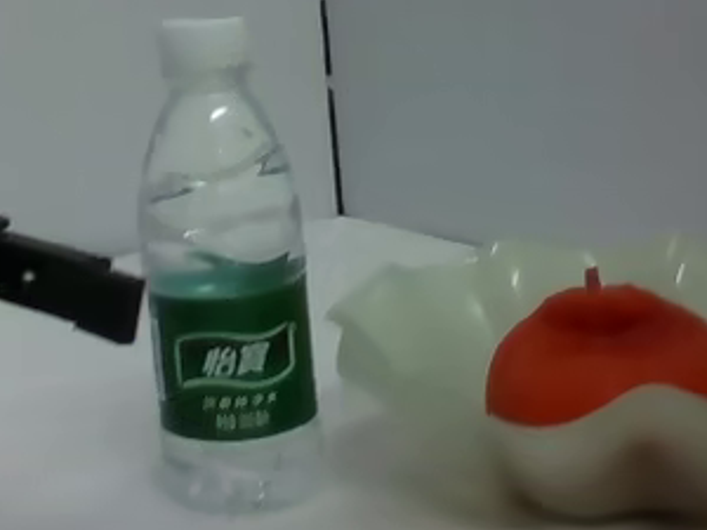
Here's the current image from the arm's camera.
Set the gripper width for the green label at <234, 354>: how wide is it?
Approximately 5.5 centimetres.
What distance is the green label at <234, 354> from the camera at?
It's roughly 50.3 centimetres from the lens.
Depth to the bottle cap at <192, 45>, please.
Roughly 50.0 centimetres.
